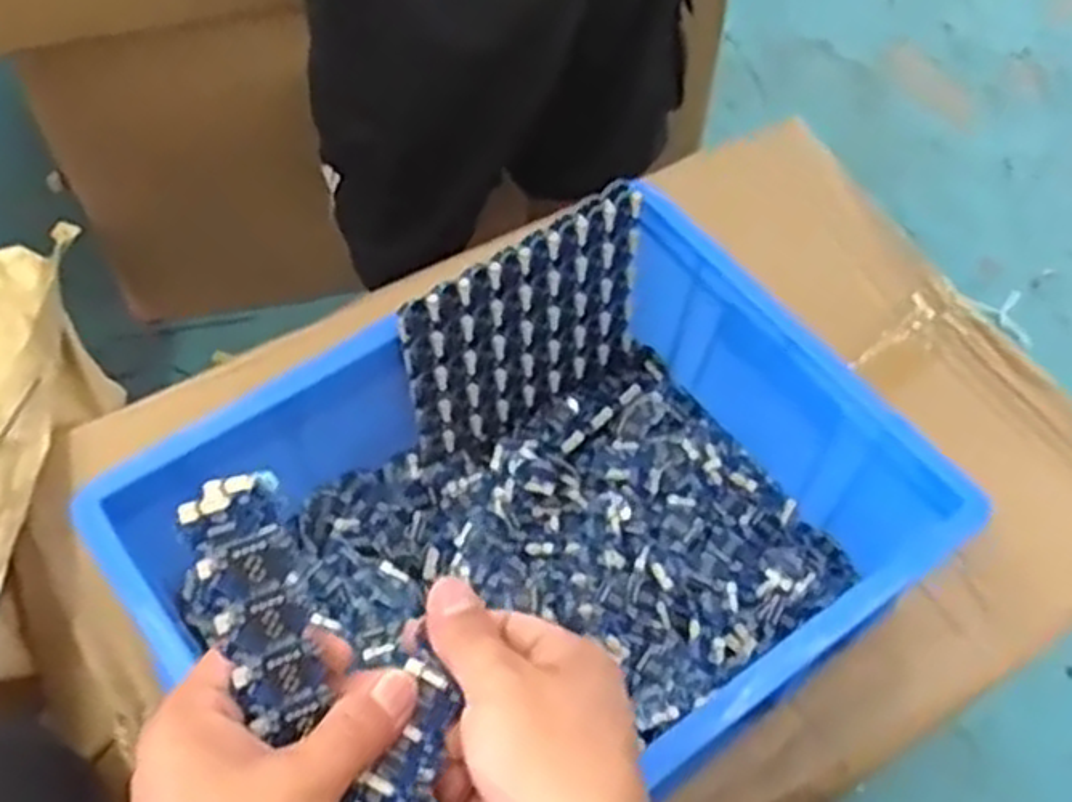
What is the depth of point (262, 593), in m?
0.390
